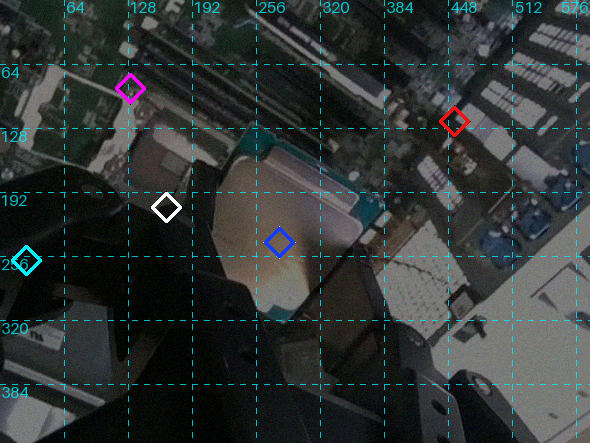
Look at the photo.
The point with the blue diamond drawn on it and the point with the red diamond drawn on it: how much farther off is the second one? 214 mm
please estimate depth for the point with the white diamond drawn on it 116 mm
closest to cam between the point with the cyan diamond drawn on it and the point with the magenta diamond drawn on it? the point with the cyan diamond drawn on it
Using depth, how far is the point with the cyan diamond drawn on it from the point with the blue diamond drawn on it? 75 mm
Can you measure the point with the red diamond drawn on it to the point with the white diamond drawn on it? 288 mm
